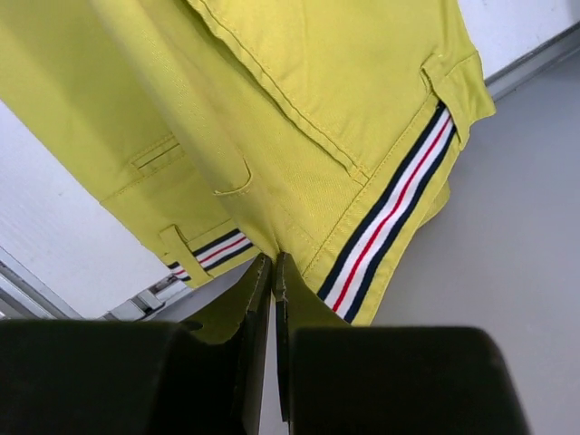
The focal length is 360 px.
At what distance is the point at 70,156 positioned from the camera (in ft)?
0.705

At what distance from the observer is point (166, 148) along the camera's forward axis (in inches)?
8.54

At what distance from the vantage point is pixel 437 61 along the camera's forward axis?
0.797 ft

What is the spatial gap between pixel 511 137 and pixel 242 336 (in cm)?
26.9

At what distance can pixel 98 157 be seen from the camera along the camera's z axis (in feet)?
0.707

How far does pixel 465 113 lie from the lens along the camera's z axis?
259 mm

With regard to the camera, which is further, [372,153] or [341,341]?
[372,153]

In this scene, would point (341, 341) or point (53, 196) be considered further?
point (53, 196)

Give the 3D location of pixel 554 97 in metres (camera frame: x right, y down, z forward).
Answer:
(0.199, -0.095, 0.265)

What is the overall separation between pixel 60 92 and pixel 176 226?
10.2 cm

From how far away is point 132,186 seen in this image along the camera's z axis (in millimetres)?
225

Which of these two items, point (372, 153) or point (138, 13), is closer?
point (138, 13)

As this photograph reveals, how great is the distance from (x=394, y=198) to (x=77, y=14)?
19.9cm

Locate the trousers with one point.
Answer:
[299, 163]

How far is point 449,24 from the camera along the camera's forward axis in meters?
0.237

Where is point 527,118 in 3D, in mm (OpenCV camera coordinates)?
(178, -78, 263)

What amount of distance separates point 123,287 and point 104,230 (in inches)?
2.02

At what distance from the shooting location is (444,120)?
9.84 inches
